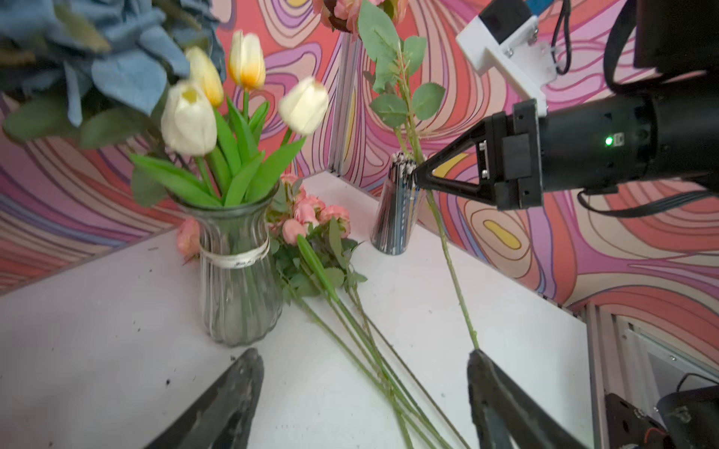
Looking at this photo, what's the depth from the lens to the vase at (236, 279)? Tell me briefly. Approximately 28.6 centimeters.
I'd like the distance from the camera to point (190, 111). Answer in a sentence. I'd say 14.8 centimeters.
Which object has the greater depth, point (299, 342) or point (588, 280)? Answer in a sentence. Point (588, 280) is further.
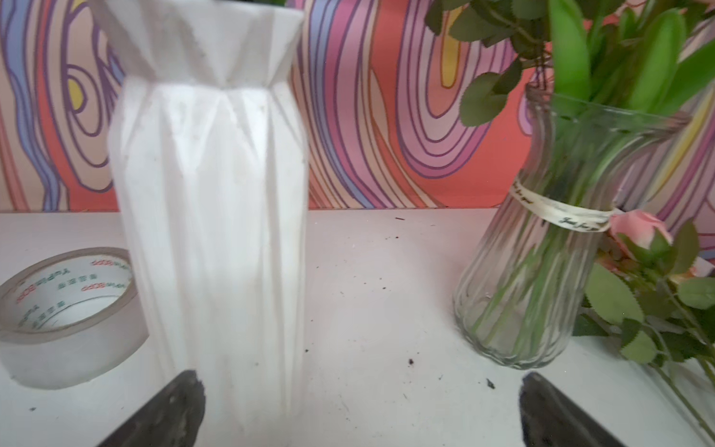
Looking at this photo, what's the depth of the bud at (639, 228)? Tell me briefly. Approximately 36.3 centimeters.
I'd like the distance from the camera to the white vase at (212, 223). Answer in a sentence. I'd say 11.4 centimeters.
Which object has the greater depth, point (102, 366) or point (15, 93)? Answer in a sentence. Point (15, 93) is further.
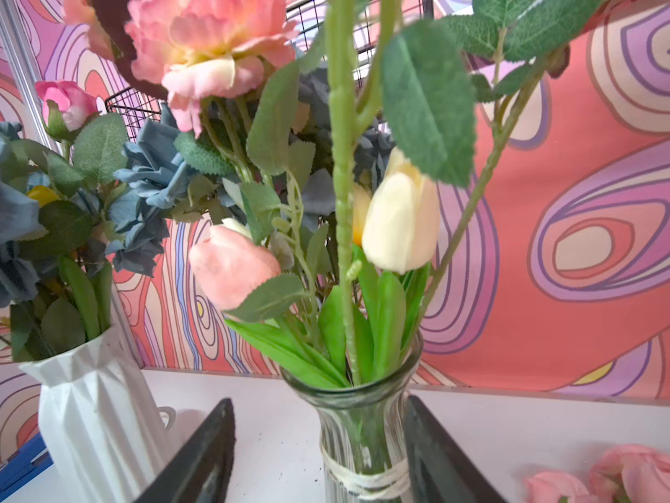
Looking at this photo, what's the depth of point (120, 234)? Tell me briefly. Approximately 21.2 centimeters.
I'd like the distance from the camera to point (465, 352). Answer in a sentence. I'd say 45.2 centimeters.
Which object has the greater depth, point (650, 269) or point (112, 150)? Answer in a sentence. Point (650, 269) is further.
